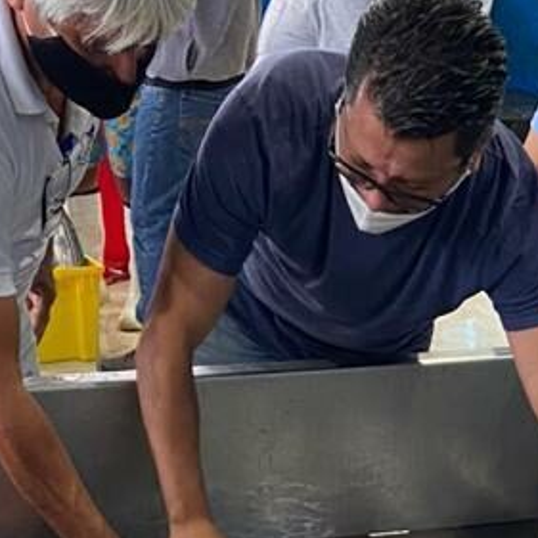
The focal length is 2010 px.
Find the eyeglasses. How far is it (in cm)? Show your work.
Position in the image: (387, 192)
Edge pixels: (330, 150), (441, 205)
Span in the image = √((441 - 330)² + (205 - 150)²) = 124 px
True span ≈ 13.9 cm
Depth = focal length × true span / span in the image = 2010 × 13.9 / 124 = 225.3 cm
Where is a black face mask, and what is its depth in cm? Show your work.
Position in the image: (87, 77)
Edge pixels: (29, 48), (134, 100)
Span in the image = √((134 - 29)² + (100 - 48)²) = 117 px
True span ≈ 12.5 cm
Depth = focal length × true span / span in the image = 2010 × 12.5 / 117 = 214.7 cm
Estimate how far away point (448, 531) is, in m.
2.62
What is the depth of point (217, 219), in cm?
235.9
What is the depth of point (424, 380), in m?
2.59
